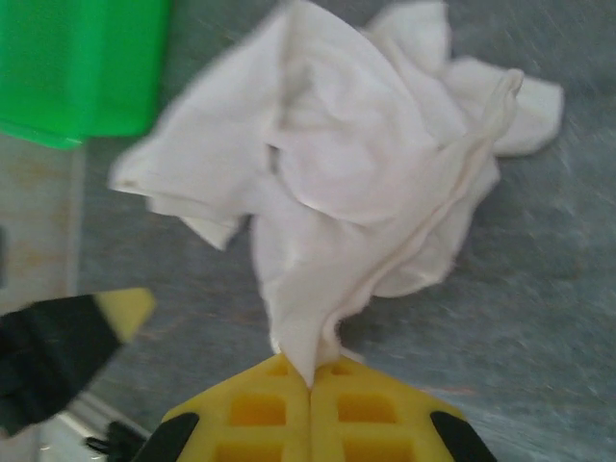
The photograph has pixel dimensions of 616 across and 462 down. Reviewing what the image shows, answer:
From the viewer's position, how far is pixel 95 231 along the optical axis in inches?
21.44

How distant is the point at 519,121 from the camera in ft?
0.854

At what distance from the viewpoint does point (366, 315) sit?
1.075 feet

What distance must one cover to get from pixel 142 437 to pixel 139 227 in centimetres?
27.8

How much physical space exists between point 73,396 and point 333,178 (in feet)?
0.712

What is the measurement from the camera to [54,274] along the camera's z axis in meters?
0.637

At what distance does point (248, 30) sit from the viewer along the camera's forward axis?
15.39 inches

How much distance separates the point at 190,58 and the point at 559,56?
0.371 metres

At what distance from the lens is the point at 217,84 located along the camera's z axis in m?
0.306

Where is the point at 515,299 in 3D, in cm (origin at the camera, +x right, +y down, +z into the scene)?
(14.6, 5.2, 26.8)

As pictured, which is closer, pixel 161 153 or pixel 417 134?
pixel 417 134

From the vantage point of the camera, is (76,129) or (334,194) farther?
(76,129)

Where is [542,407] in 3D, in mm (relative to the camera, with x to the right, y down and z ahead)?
(161, 125, 260)

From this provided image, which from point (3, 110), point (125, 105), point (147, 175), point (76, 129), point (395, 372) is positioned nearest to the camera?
point (395, 372)

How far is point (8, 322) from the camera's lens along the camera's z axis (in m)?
0.205

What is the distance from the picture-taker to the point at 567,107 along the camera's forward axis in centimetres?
25.0

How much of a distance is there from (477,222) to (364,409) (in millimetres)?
240
